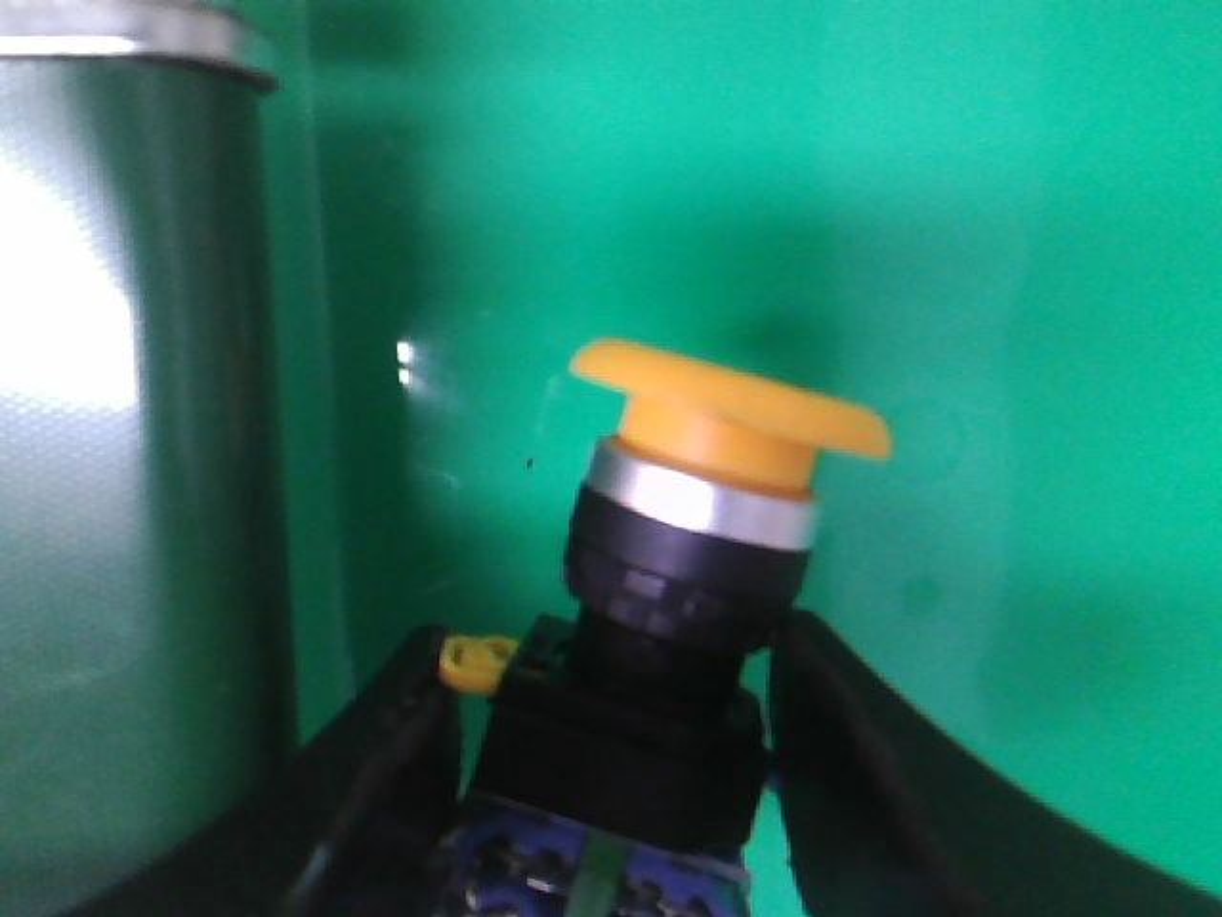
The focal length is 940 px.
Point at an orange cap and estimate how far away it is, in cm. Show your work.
Position in the image: (749, 430)
Edges: (711, 479), (740, 374)
Size in the image = sqrt((740 - 711)^2 + (479 - 374)^2) = 109 px
Physical size: about 1.2 cm
Distance from the camera = focal length * physical size / size in the image = 940 * 1.2 / 109 = 10.3 cm
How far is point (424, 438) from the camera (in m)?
0.169
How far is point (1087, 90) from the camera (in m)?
0.171
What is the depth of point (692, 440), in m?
0.104
